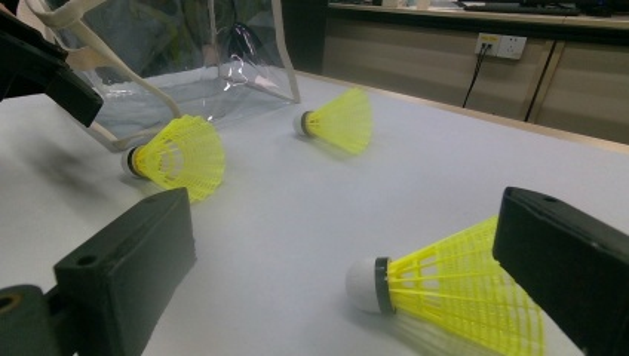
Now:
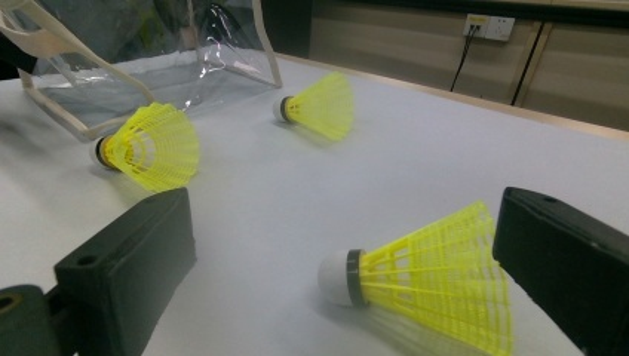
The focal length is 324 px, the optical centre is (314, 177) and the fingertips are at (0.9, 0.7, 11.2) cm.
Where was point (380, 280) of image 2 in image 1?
[407, 287]
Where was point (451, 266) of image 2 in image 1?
[480, 272]
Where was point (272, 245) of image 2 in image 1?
[297, 253]
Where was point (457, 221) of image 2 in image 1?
[485, 230]
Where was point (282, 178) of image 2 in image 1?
[304, 189]
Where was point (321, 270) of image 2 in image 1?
[348, 277]
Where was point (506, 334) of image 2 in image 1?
[538, 340]
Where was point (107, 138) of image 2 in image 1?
[138, 148]
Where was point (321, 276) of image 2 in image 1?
[349, 282]
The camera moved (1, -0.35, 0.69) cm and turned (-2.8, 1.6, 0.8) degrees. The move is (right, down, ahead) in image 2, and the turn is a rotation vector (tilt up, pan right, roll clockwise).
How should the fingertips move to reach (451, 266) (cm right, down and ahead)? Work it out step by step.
In image 1: (480, 272)
Lens distortion: small
Without the rotation = (480, 272) rotated by (2.8, -1.6, -0.8) degrees = (468, 252)
Parallax in x = 468 - 451 = 17 px
Pixels from centre = 468 - 314 = 154 px
Depth = (focal length × move right - pixels from centre × move ahead) / parallax = (324 × 1 - 154 × 0.69) / 17 = (324 - 106.26) / 17 = 217.74 / 17 = 12.8 cm
Right of the camera = (x - centre x) × depth / focal length = (451 - 314) × 12.8 / 324 = 5.4 cm
Down from the camera = (y - centre y) × depth / focal length = (266 - 177) × 12.8 / 324 = 3.5 cm
Offset = (right, down, depth) - fingertips = (5.4, 3.5, 12.8) - (0.9, 0.7, 11.2) = (4.5, 2.8, 1.6) cm
Between the fingers? no
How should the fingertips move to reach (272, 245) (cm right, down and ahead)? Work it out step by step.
In image 1: (297, 253)
Lens distortion: small
Without the rotation = (297, 253) rotated by (2.8, -1.6, -0.8) degrees = (289, 237)
Parallax in x = 289 - 272 = 17 px
Pixels from centre = 289 - 314 = -25 px
Depth = (focal length × move right - pixels from centre × move ahead) / parallax = (324 × 1 - (-25) × 0.69) / 17 = (324 - (-17.25)) / 17 = 341.25 / 17 = 20.1 cm
Right of the camera = (x - centre x) × depth / focal length = (272 - 314) × 20.1 / 324 = -2.6 cm
Down from the camera = (y - centre y) × depth / focal length = (245 - 177) × 20.1 / 324 = 4.2 cm
Offset = (right, down, depth) - fingertips = (-2.6, 4.2, 20.1) - (0.9, 0.7, 11.2) = (-3.5, 3.5, 8.9) cm
Between the fingers? no
